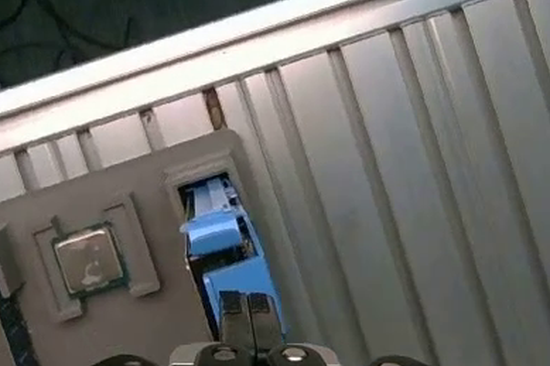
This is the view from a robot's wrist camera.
Compared with the square silver chip seen at (91,257), does the disk need the focus ring turned more toward minimum focus? Answer: yes
In a mirrored, selfie-style preview of this shot, which way from the square silver chip seen at (91,257) is the disk: left or right? Answer: left
Which direction word would guide someone correctly about where the square silver chip seen at (91,257) is relative to the disk, left or right? Answer: left
